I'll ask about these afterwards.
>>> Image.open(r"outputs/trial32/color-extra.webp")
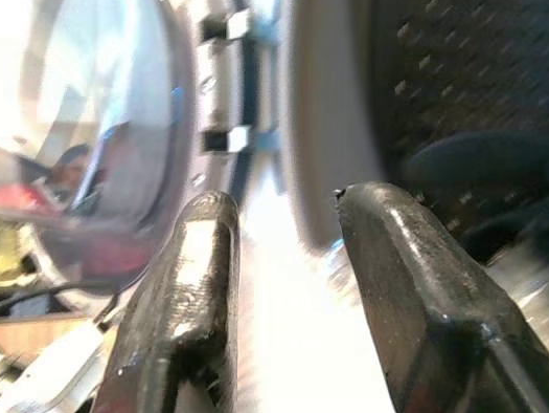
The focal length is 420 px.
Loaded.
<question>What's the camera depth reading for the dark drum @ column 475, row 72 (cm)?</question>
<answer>43.1 cm</answer>
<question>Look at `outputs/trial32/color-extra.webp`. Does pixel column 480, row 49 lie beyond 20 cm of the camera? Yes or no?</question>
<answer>Yes</answer>
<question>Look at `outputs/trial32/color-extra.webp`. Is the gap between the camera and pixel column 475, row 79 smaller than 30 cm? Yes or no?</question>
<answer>No</answer>
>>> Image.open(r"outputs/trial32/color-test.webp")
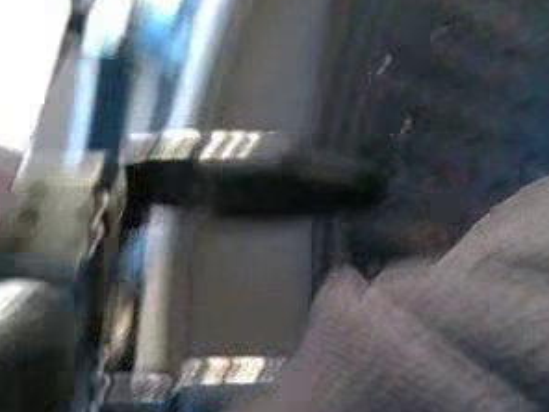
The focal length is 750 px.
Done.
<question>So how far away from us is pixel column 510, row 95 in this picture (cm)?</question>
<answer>49.3 cm</answer>
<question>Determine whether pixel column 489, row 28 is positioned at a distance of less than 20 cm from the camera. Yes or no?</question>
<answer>No</answer>
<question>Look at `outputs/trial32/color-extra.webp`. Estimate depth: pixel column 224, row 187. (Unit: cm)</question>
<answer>31.4 cm</answer>
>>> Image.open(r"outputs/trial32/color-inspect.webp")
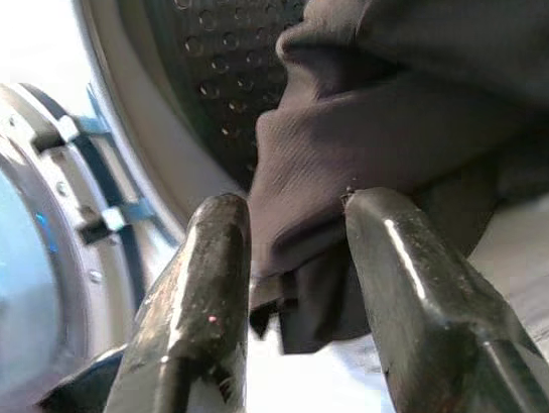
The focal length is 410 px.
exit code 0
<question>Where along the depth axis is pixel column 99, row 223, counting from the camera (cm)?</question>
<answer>31.0 cm</answer>
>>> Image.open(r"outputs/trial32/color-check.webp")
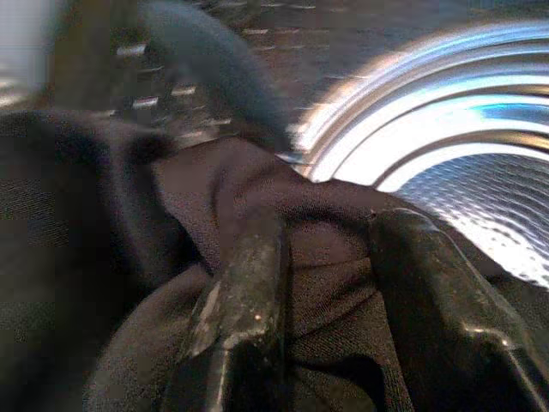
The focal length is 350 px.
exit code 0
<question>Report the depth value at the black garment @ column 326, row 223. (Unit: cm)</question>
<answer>10.4 cm</answer>
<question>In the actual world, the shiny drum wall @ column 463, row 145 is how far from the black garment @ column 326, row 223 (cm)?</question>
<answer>43.5 cm</answer>
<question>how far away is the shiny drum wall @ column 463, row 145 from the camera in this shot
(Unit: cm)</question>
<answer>45.9 cm</answer>
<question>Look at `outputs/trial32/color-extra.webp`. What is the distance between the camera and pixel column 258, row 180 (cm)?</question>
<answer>32.6 cm</answer>
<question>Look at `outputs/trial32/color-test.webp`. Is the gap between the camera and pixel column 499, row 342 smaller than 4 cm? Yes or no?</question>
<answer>No</answer>
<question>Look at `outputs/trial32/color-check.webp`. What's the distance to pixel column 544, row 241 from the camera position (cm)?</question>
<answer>41.4 cm</answer>
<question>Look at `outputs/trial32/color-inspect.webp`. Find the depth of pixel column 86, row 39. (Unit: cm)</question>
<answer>27.7 cm</answer>
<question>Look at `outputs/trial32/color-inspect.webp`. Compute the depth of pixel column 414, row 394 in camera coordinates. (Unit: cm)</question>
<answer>6.5 cm</answer>
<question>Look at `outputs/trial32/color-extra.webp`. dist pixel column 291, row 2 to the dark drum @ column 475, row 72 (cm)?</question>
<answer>24.5 cm</answer>
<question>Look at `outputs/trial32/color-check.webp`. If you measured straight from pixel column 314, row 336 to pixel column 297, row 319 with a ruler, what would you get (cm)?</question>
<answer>0.5 cm</answer>
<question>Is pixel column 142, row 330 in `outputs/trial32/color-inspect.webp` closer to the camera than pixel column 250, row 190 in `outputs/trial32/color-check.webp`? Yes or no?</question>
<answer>Yes</answer>
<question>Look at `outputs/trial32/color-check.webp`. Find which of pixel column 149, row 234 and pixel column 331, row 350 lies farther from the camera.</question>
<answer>Pixel column 149, row 234</answer>
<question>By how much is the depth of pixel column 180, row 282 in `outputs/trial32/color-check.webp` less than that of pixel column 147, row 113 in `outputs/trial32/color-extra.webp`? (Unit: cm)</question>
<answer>24.9 cm</answer>
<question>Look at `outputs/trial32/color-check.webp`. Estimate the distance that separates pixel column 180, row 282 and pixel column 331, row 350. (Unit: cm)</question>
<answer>4.1 cm</answer>
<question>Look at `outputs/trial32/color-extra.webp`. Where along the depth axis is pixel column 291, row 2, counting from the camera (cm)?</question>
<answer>28.0 cm</answer>
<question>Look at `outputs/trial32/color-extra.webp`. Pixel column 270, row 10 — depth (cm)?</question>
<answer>29.2 cm</answer>
